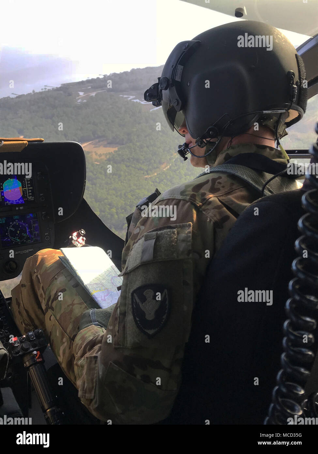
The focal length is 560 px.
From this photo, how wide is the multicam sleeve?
Probably around 6.8 inches.
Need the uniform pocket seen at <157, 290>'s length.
8.1 inches end to end.
